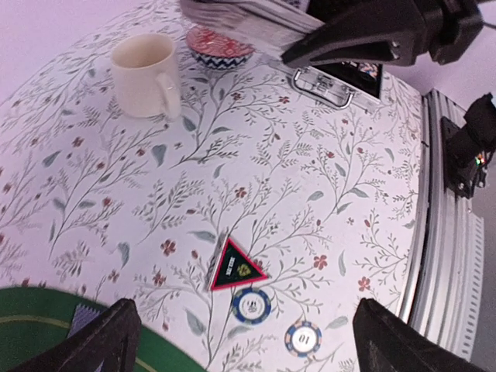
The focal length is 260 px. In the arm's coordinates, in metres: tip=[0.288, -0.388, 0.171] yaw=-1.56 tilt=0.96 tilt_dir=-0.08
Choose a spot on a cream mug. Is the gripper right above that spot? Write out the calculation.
Cream mug: pixel (145, 71)
Where the gripper would land: (223, 317)
Gap right in the picture ≈ -0.110 m
Gap up in the picture ≈ 0.250 m
Picture right, in the arm's axes = (cos(yaw), sin(yaw)) = (cos(-1.56), sin(-1.56)) = (0.011, -1.000)
Picture up, in the arm's axes = (-sin(yaw), cos(yaw)) = (1.000, 0.011)
Move = gap right × picture right + gap up × picture up = -0.110 × (0.011, -1.000) + 0.250 × (1.000, 0.011) = (0.249, 0.113) m
Target = tip + move = (0.288, -0.388) + (0.249, 0.113) = (0.537, -0.275) m
Length of the move = √(0.249² + 0.113²) = 0.273 m
Lined up (within 0.02 m)? 0.273 ≥ 0.02, so no
